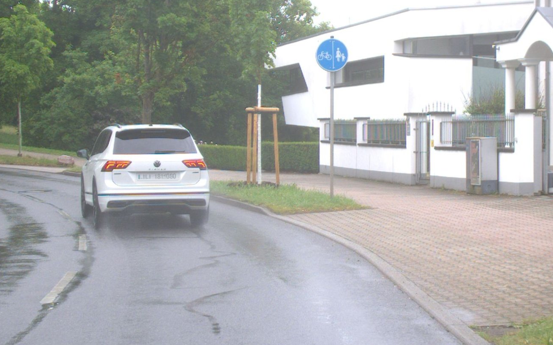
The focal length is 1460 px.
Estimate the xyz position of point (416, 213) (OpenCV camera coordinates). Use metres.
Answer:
(2.17, 0.64, 22.75)

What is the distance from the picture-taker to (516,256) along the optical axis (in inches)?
628

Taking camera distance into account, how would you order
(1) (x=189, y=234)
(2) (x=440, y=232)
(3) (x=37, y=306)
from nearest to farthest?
(3) (x=37, y=306)
(2) (x=440, y=232)
(1) (x=189, y=234)

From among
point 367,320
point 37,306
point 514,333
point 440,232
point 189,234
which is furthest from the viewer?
point 189,234

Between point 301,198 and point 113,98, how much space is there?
53093 millimetres

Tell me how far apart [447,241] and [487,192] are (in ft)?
34.9

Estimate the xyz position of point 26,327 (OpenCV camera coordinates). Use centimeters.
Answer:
(-195, 121, 1137)

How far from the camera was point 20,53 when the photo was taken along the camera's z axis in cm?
5643

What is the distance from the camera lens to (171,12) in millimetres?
40492

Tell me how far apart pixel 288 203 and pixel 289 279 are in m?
11.0

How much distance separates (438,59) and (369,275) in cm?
4191

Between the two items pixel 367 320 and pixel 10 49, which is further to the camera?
pixel 10 49

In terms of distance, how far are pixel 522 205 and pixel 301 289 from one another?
10.9 meters

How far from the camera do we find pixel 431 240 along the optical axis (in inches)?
714

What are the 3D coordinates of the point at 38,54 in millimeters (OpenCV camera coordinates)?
(-9275, -4596, 56900)

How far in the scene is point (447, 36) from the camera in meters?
59.2

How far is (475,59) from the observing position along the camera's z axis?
56845mm

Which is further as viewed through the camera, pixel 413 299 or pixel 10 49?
pixel 10 49

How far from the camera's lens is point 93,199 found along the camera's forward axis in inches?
862

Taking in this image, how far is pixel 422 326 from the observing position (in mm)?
11388

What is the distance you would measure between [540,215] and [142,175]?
5976 millimetres

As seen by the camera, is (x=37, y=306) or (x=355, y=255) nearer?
(x=37, y=306)

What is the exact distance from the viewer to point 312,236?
19822mm
